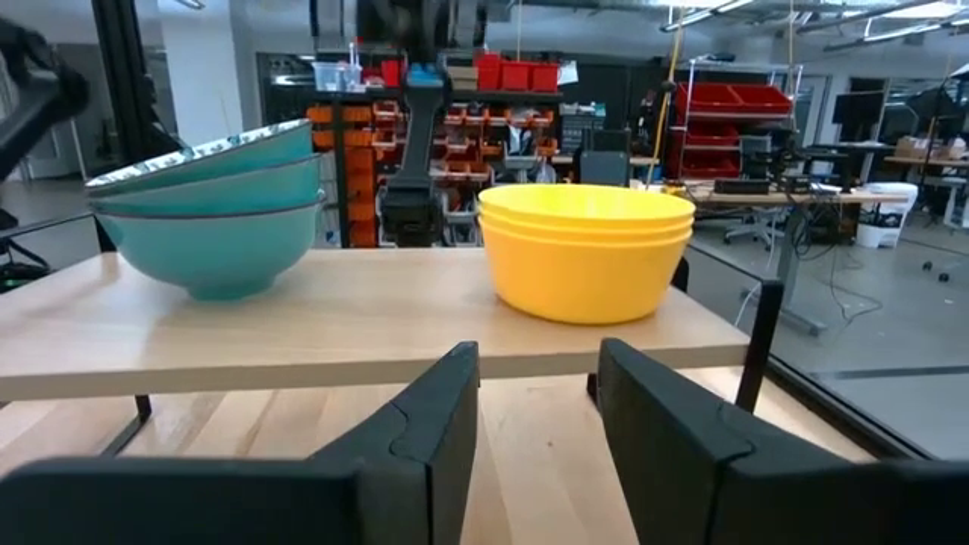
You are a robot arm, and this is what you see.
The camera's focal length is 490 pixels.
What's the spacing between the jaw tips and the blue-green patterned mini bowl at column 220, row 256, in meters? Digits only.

0.217

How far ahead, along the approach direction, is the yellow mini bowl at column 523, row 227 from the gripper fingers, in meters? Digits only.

0.148

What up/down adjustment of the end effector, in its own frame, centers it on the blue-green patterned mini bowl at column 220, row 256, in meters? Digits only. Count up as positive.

-0.027

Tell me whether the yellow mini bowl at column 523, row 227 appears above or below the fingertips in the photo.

above

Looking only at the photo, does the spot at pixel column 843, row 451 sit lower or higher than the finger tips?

lower

